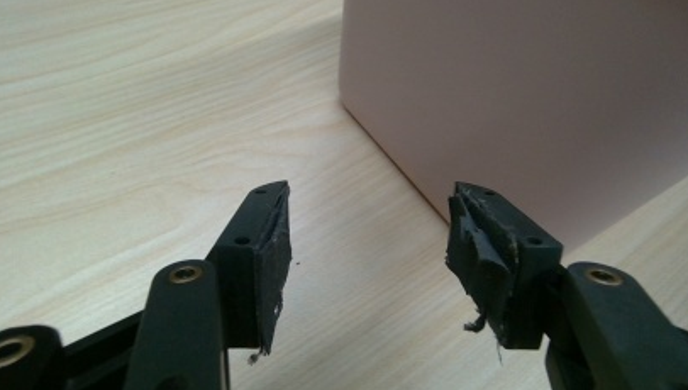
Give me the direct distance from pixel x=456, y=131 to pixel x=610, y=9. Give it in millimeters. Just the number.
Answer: 60
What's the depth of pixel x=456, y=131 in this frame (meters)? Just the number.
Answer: 0.140
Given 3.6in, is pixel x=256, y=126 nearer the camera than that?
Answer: no
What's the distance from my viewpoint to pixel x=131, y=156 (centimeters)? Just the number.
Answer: 18.3
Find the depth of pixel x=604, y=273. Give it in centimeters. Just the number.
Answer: 6.7
